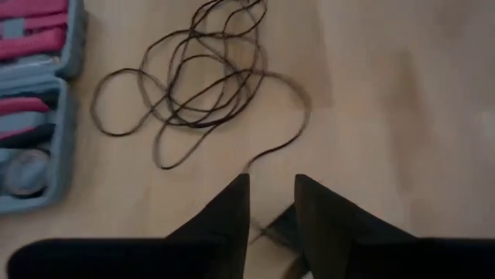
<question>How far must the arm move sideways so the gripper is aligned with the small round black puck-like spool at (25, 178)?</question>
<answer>Left by 203 millimeters</answer>
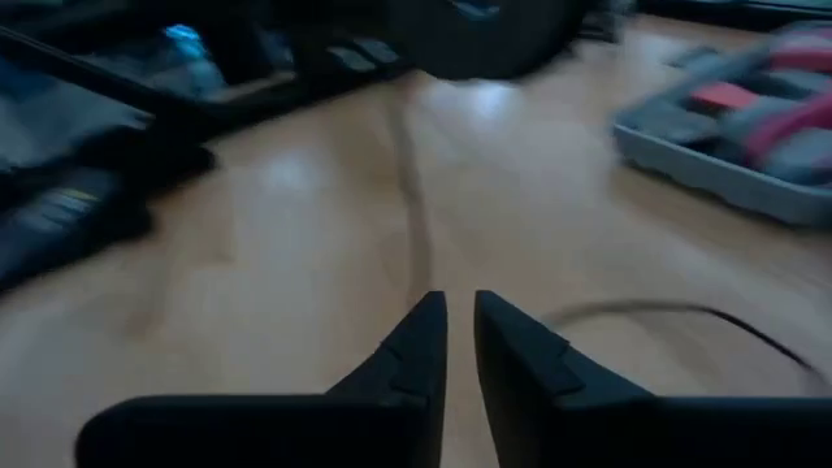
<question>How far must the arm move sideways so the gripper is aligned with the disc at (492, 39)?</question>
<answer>Right by 13 millimeters</answer>
